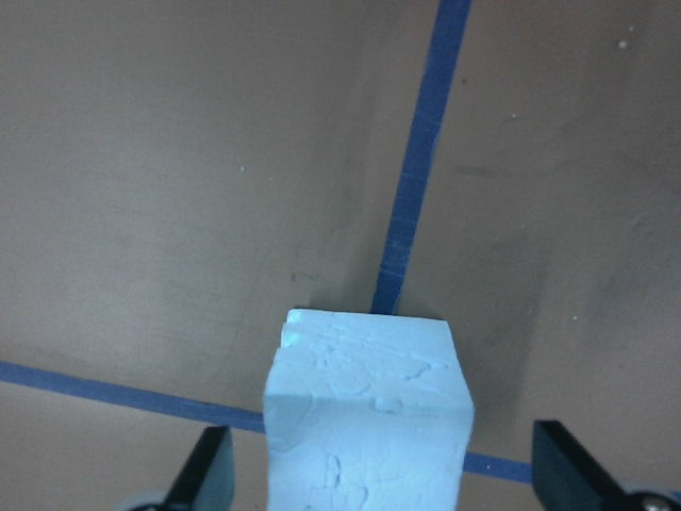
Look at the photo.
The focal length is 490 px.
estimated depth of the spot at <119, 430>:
8.4 in
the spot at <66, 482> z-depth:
8.8 in
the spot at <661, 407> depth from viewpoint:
7.7 in
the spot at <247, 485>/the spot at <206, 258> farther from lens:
the spot at <247, 485>
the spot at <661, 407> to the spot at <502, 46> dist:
6.0 in
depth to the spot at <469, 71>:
6.4 in
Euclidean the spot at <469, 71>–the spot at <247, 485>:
7.5 in
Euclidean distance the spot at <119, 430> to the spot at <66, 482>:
1.7 in
